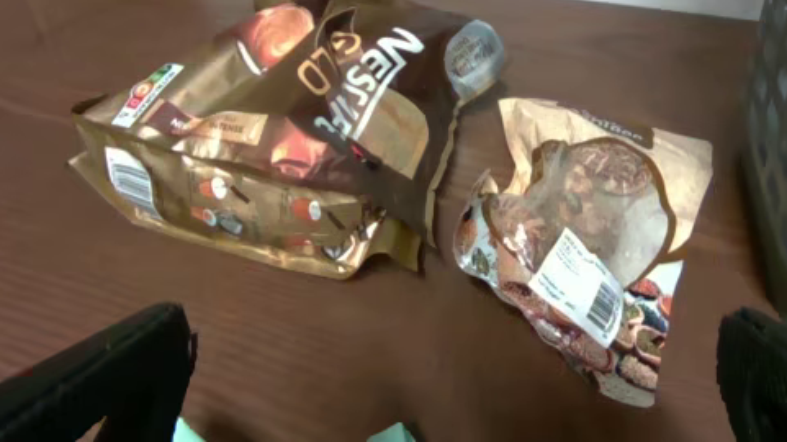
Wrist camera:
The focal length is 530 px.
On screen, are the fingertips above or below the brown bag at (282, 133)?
Below.
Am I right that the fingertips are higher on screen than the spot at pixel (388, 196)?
No.
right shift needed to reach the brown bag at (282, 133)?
No.
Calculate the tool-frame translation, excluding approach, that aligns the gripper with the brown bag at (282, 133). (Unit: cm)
Left by 8.9 cm; down by 4.2 cm.
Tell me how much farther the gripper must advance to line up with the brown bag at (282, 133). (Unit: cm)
17.9 cm.
